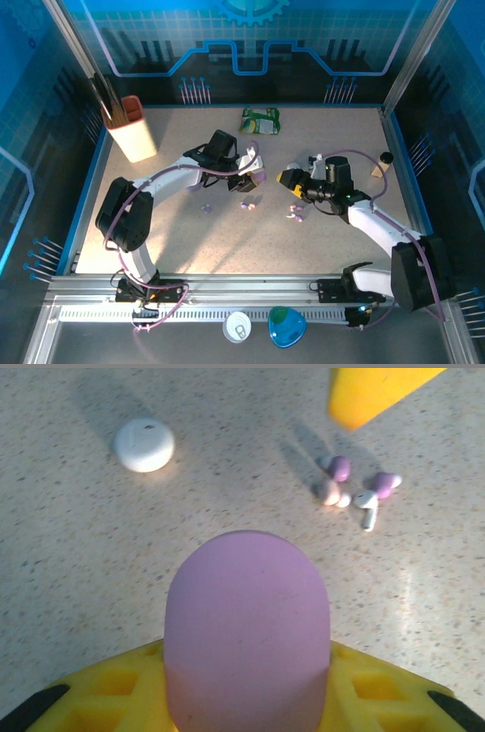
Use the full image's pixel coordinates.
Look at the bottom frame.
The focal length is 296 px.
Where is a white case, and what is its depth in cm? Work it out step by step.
Location: (144, 444)
Edges: (119, 460), (169, 429)
Size in pixels = √((169 - 119)² + (460 - 429)²) = 59 px
True size ≈ 4.7 cm
Distance from the camera = focal length × true size / size in pixels = 296 × 4.7 / 59 = 23.6 cm
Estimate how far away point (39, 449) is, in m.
0.26
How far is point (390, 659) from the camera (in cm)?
19.9
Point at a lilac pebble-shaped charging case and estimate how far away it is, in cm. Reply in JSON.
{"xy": [248, 626], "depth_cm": 6.7}
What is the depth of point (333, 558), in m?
0.22
